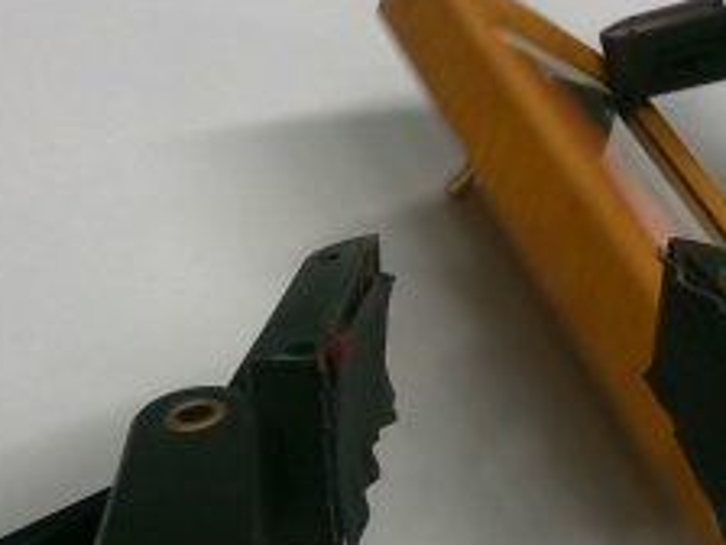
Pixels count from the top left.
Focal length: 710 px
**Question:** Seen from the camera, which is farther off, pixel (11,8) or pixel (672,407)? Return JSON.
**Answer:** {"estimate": "pixel (11,8)"}

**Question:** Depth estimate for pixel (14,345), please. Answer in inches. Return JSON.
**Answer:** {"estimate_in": 6.8}

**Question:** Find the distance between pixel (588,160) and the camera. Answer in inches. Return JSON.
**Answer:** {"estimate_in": 5.9}

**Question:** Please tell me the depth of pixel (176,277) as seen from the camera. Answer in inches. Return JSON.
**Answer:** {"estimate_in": 7.6}

